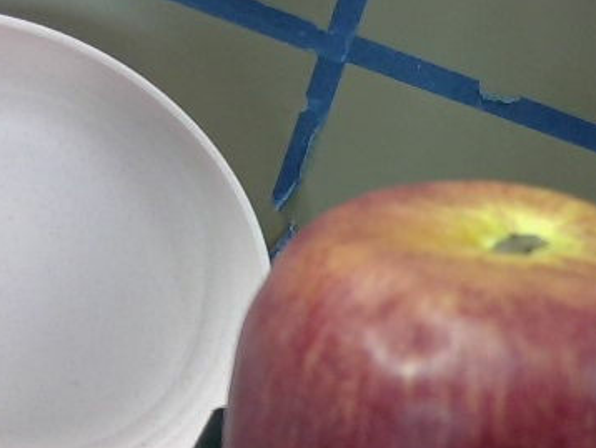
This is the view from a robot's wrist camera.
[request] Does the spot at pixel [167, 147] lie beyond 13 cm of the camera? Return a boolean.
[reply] True
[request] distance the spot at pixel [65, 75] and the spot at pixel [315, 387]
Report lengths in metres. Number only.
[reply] 0.197
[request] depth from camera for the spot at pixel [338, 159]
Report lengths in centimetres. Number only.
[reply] 29.5
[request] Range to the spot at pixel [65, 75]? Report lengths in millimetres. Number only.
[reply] 269
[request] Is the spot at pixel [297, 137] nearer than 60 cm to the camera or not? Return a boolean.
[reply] True
